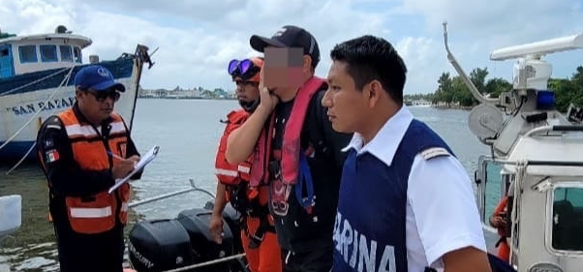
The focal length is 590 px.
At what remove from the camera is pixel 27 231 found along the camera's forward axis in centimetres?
1428

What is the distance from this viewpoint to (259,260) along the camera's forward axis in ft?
9.62

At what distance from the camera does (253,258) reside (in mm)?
2995

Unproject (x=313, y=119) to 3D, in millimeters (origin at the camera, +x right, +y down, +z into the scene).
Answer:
(90, -62, 2340)

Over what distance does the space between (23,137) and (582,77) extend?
126ft

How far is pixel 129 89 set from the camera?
81.8ft

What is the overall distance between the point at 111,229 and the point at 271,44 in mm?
1471

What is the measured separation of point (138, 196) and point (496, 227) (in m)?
15.3

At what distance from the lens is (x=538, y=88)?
6327mm

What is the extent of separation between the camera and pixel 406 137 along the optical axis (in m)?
1.62

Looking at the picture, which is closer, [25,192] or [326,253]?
[326,253]

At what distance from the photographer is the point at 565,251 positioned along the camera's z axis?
15.7ft

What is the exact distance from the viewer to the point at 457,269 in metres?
1.42

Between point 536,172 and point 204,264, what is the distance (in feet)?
9.44

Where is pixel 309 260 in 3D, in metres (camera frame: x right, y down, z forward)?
(0.08, 0.51, 2.35)

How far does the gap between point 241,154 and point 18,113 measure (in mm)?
24783

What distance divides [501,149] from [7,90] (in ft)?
73.8

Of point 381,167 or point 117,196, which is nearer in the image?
point 381,167

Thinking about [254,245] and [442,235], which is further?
[254,245]

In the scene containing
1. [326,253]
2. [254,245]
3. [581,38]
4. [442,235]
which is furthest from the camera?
[581,38]

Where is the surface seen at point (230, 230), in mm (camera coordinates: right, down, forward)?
(-673, 1063, 6565)

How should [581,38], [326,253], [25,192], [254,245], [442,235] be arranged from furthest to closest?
[25,192] → [581,38] → [254,245] → [326,253] → [442,235]

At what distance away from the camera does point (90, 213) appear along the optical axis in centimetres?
307
